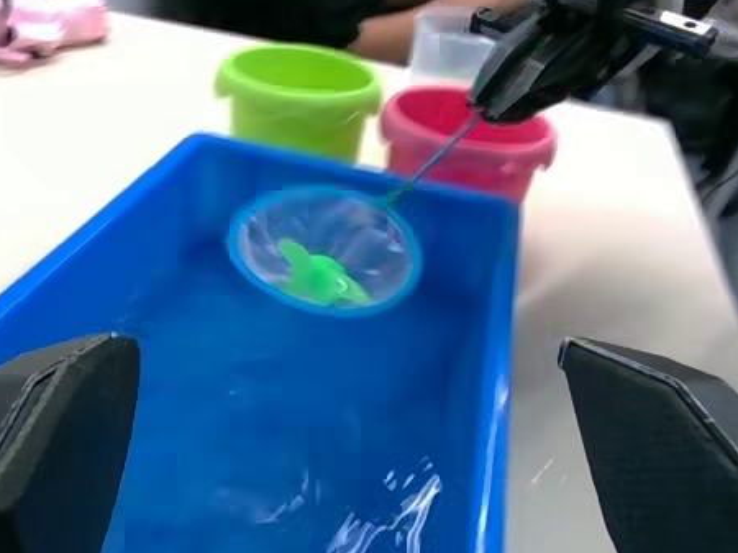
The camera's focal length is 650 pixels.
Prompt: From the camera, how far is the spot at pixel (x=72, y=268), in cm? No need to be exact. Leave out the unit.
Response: 27

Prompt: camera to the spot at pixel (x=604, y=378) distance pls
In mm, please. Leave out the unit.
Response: 90

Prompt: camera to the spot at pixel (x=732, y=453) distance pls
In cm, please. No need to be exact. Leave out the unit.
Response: 6

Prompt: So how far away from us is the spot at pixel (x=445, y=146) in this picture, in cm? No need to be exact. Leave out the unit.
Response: 37

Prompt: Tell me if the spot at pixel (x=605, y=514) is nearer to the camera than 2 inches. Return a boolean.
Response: false

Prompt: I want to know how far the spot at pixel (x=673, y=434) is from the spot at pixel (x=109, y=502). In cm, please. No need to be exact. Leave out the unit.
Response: 7

